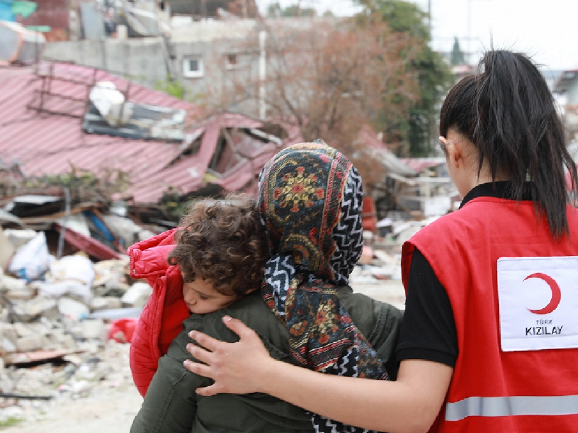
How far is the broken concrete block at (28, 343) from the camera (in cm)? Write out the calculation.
Edge pixels: (16, 345), (45, 340)
True size ~ 29.7 cm
Size in pixels = sqrt((45 - 16)**2 + (345 - 340)**2) = 29 px
Focal length ~ 700 px
Distance = focal length * true size / size in pixels = 700 * 29.7 / 29 = 716.9 cm
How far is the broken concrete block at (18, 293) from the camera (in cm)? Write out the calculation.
Edge pixels: (5, 293), (35, 293)
True size ~ 35.9 cm
Size in pixels = 35 - 5 = 30 px
Distance = focal length * true size / size in pixels = 700 * 35.9 / 30 = 837.7 cm
